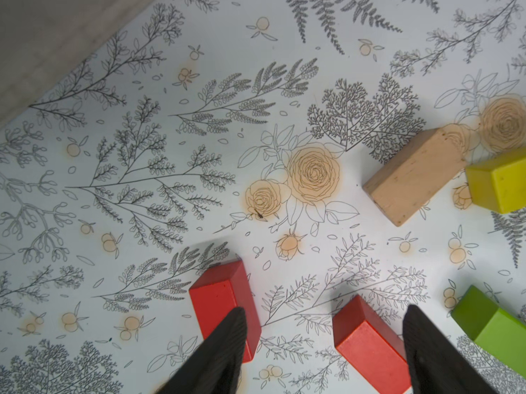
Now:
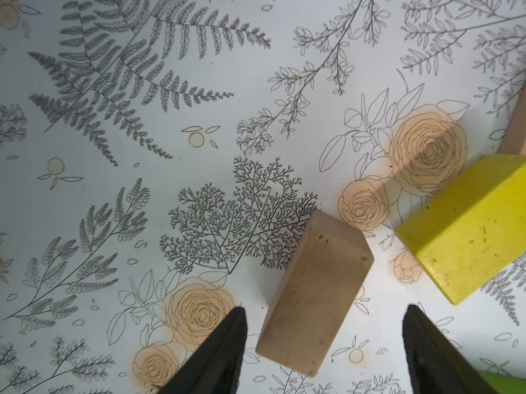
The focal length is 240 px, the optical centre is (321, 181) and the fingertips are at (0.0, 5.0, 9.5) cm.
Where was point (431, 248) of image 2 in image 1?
[503, 169]
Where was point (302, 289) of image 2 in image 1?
[414, 164]
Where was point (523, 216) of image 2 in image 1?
out of view
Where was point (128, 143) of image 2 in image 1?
[320, 31]
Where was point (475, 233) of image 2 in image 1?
out of view
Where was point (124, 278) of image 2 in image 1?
[272, 123]
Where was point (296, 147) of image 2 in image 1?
[426, 84]
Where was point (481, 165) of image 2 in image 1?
out of view
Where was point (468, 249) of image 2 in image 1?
[523, 180]
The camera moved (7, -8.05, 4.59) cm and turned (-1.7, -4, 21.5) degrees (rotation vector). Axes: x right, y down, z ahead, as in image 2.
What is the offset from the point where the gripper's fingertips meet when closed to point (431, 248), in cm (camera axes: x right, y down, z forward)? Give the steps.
In image 1: (503, 169)
Lens distortion: small
Corrected for the turn = (503, 169) rotated by (1.7, 4, -21.5) degrees = (512, 88)
Parallax in y = 88 - 248 = -160 px
Pixels from centre = 88 - 181 = -93 px
Depth = (focal length × move down - pixels from centre × move ahead) / parallax = (240 × (-8.05) - (-93) × 4.59) / (-160) = (-1932 - (-426.87)) / (-160) = -1505.13 / (-160) = 9.4 cm
Right of the camera ≈ 4.3 cm
Down from the camera ≈ 2.4 cm
From the fingertips = (right, down, depth) - fingertips = (4.3, 2.4, 9.4) - (0.0, 5.0, 9.5) = (4.3, -2.6, -0.1) cm
Between the fingers? no
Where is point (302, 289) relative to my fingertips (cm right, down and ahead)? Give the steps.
In image 1: (414, 164)
Lens distortion: small
Corrected for the turn = (414, 164) rotated by (1.7, 4, -21.5) degrees = (419, 119)
Parallax in y = 119 - 289 = -170 px
Pixels from centre = 119 - 181 = -62 px
Depth = (focal length × move down - pixels from centre × move ahead) / parallax = (240 × (-8.05) - (-62) × 4.59) / (-170) = (-1932 - (-284.58)) / (-170) = -1647.42 / (-170) = 9.7 cm
Right of the camera ≈ -0.8 cm
Down from the camera ≈ 4.1 cm
From the fingertips = (right, down, depth) - fingertips = (-0.8, 4.1, 9.7) - (0.0, 5.0, 9.5) = (-0.8, -0.9, 0.2) cm
Between the fingers? maybe
